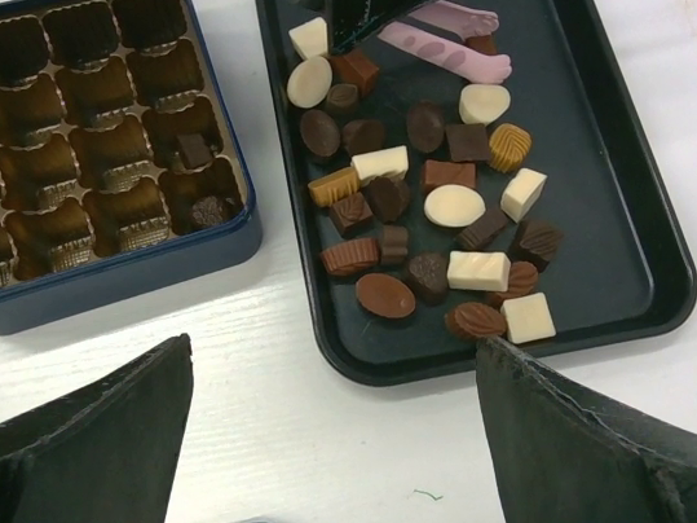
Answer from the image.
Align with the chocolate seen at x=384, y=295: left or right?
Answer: Right.
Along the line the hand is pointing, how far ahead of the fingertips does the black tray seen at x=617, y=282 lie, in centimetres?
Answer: Approx. 15.1 cm.
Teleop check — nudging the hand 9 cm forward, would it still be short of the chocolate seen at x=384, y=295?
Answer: Yep.
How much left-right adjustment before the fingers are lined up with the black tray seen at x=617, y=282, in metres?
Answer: Right by 0.185 m.
